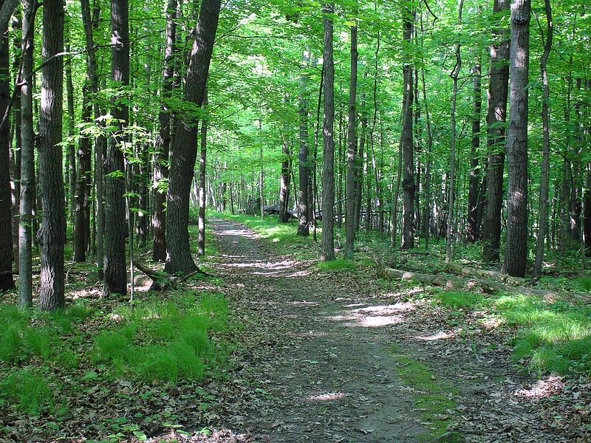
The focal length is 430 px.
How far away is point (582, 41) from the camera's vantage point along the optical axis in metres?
12.2

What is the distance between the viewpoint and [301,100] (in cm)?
2226

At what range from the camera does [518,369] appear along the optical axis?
566cm

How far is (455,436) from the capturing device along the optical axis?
4.21 metres

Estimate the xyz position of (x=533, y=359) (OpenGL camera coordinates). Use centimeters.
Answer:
(301, -174, -551)

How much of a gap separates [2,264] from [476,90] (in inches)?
727

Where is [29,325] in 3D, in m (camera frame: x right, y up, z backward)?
(-3.91, -1.53, -6.21)

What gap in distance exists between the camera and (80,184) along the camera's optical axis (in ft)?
47.2

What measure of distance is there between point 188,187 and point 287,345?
5667 millimetres

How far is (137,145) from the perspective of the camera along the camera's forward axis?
358 inches

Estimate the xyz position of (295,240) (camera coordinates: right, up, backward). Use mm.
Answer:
(-25, -911, -20803)

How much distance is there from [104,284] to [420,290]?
687cm

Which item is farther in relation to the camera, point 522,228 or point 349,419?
point 522,228

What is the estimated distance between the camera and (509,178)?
10.4 metres

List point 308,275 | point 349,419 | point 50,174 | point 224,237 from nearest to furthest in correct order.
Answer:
point 349,419 < point 50,174 < point 308,275 < point 224,237

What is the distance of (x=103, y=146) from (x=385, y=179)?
2549cm

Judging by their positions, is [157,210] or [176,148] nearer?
[176,148]

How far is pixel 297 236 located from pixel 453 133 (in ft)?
34.3

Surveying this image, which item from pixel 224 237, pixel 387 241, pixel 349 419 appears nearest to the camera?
pixel 349 419

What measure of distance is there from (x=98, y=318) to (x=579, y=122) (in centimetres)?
1443

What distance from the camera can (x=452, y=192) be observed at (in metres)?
12.8

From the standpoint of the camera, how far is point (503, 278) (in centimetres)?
1002

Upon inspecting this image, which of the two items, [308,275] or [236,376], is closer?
[236,376]
